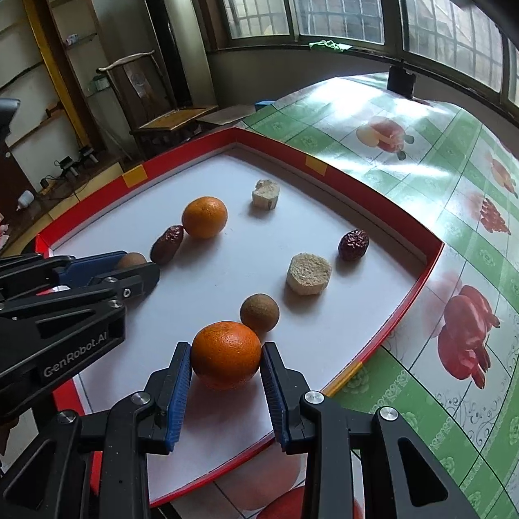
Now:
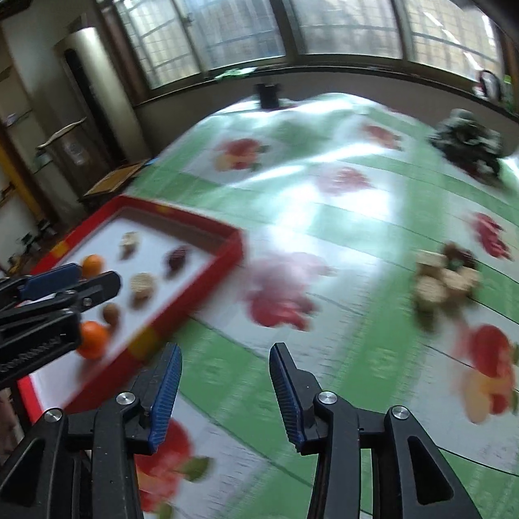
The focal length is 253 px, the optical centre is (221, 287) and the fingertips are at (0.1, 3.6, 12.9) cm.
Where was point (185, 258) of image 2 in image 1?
[364, 250]
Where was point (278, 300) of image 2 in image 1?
[464, 345]
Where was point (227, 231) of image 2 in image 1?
[416, 230]
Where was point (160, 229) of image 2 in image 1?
[300, 188]
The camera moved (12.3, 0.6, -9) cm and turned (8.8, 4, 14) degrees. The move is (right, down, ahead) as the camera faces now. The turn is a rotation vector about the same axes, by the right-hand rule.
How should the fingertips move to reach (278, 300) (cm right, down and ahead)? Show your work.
Same point in image 1: (464, 345)
Lens distortion: too large to triangulate
Depth by eye ~ 21.1 cm
Right of the camera = (x - centre x) * depth / focal length = (278 - 221) * 21.1 / 253 = 4.8 cm
Down from the camera = (y - centre y) * depth / focal length = (300 - 287) * 21.1 / 253 = 1.1 cm
From the fingertips = (right, down, depth) - fingertips = (4.8, 1.1, 21.1) - (0.1, 3.6, 12.9) = (4.7, -2.5, 8.2) cm
Is that point where the fingertips would close? no
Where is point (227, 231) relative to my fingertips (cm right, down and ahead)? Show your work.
Same point in image 1: (416, 230)
Lens distortion: too large to triangulate
Depth by eye ~ 25.6 cm
Right of the camera = (x - centre x) * depth / focal length = (227 - 221) * 25.6 / 253 = 0.6 cm
Down from the camera = (y - centre y) * depth / focal length = (231 - 287) * 25.6 / 253 = -5.7 cm
From the fingertips = (right, down, depth) - fingertips = (0.6, -5.7, 25.6) - (0.1, 3.6, 12.9) = (0.5, -9.3, 12.7) cm
Is that point where the fingertips would close? no
